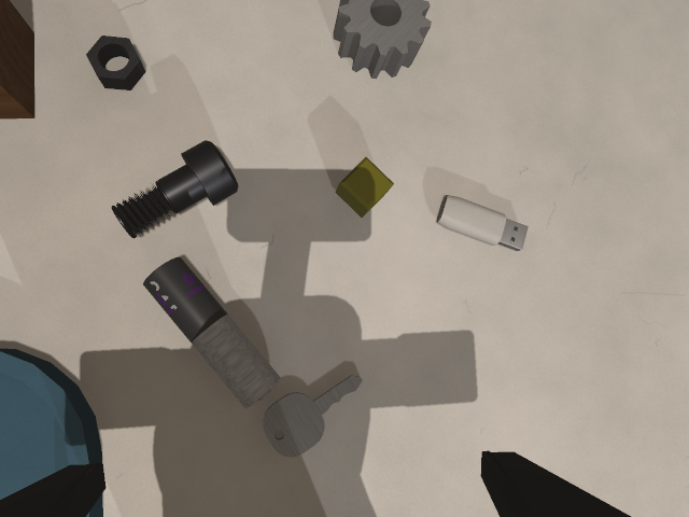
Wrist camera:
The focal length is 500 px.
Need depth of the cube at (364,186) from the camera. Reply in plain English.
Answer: Seen from the camera, the cube at (364,186) lies at a depth of 215 mm.
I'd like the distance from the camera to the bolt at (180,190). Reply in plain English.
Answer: The bolt at (180,190) is at a depth of 200 mm.
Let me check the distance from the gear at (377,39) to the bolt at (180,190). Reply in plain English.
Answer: The distance separating the gear at (377,39) and the bolt at (180,190) is roughly 109 mm.
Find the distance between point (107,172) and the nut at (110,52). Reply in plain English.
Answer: The segment joining point (107,172) and the nut at (110,52) has a length of 54 mm.
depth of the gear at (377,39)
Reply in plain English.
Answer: The range from the camera to the gear at (377,39) is 223 mm.
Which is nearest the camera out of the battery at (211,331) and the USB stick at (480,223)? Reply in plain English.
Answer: Of the USB stick at (480,223) and the battery at (211,331), the one nearer the lens is the battery.
